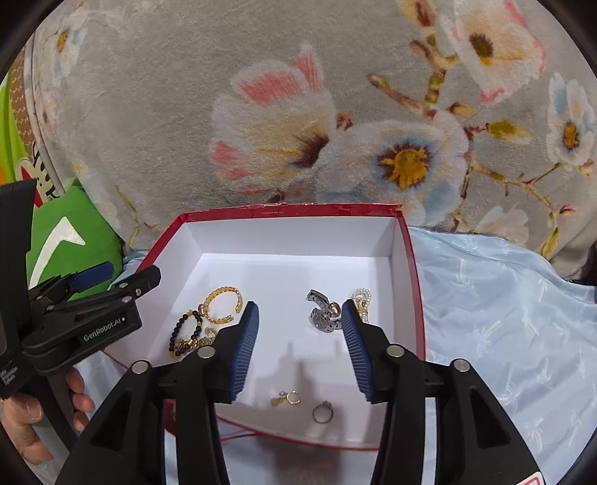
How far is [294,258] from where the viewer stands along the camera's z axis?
342mm

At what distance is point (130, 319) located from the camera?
0.103m

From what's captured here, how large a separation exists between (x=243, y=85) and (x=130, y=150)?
22.3cm

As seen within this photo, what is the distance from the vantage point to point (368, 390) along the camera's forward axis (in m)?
0.067

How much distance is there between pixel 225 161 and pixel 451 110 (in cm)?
29.4

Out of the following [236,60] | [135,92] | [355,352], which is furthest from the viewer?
[135,92]

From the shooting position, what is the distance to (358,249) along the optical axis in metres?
0.310

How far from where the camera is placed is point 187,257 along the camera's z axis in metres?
0.349

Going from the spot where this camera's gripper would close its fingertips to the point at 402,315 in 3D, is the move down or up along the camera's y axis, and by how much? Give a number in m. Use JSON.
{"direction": "down", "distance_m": 0.029}

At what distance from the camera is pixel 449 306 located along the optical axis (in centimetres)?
24.1

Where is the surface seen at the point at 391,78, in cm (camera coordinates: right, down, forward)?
(9.6, -18.1, 17.9)

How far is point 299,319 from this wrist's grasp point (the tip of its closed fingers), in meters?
0.146

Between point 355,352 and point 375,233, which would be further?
point 375,233

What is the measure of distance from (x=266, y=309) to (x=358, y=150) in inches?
8.93

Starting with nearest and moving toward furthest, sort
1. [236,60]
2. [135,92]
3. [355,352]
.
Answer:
[355,352], [236,60], [135,92]

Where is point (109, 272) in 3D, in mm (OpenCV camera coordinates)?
(-199, 22, 179)

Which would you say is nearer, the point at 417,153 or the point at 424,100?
the point at 424,100

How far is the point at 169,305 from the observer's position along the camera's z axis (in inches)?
11.98

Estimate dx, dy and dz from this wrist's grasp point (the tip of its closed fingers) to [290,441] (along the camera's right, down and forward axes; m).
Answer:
(-0.009, 0.126, 0.019)

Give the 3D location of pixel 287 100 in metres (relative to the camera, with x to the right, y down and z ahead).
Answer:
(-0.014, -0.167, 0.217)

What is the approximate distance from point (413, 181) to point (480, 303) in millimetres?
185

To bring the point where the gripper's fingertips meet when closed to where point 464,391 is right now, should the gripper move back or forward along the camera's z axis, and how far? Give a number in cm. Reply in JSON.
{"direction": "back", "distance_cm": 7.9}

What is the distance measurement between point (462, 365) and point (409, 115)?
0.813ft

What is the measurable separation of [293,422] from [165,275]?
0.264 metres

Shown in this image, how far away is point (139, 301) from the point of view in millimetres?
252

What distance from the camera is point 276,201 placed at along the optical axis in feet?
1.084

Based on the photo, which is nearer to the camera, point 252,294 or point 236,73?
point 236,73
